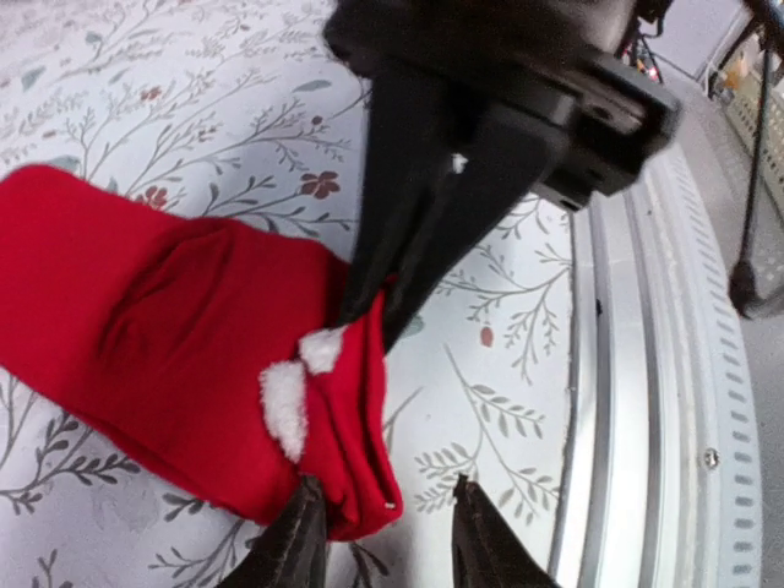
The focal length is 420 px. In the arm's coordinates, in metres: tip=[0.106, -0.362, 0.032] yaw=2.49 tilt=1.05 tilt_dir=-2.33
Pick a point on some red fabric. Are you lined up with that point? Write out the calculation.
Red fabric: at (145, 317)
Where the gripper would land if lowered straight down: (387, 500)
Error right in the picture: about -0.078 m
Error up in the picture: about 0.050 m
Picture right, in the arm's axes = (cos(yaw), sin(yaw)) = (cos(2.49), sin(2.49)) = (-0.795, 0.606)
Picture up, in the arm's axes = (-sin(yaw), cos(yaw)) = (-0.606, -0.795)
Move = error right * picture right + error up * picture up = -0.078 * (-0.795, 0.606) + 0.050 * (-0.606, -0.795) = (0.032, -0.087) m
Goal = tip + move = (0.106, -0.362) + (0.032, -0.087) = (0.138, -0.449) m
Length of the move = sqrt(0.032^2 + (-0.087)^2) = 0.093 m
Lined up (within 0.02 m)? 0.093 >= 0.02, so no
